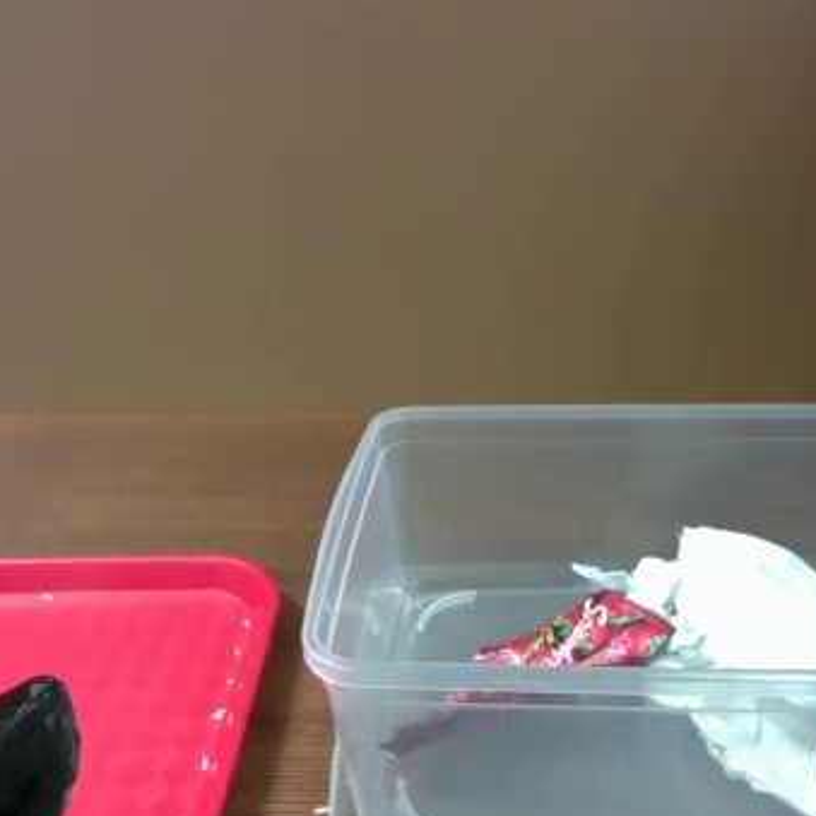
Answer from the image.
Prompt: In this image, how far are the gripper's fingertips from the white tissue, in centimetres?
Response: 24.8 centimeters.

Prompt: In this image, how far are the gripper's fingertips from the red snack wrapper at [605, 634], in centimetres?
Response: 27.4 centimeters.

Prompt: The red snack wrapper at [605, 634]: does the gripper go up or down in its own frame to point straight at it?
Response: Down.

